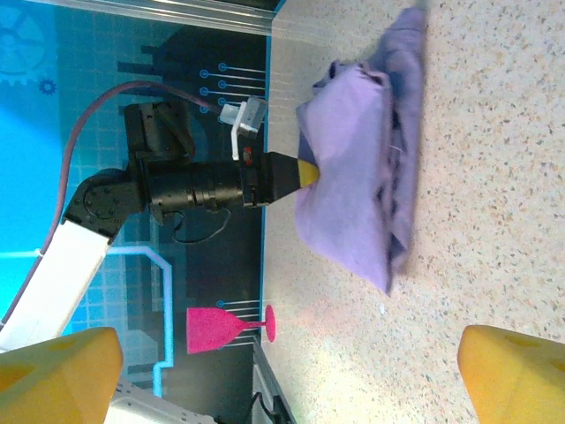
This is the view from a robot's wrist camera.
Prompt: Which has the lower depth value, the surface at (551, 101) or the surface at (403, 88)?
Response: The surface at (551, 101)

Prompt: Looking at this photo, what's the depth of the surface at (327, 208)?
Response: 388mm

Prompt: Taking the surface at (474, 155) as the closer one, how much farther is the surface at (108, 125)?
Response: 473mm

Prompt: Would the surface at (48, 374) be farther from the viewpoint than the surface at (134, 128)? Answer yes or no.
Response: No

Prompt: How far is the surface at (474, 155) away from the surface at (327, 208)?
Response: 184mm

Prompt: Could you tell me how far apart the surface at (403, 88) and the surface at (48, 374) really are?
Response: 294mm

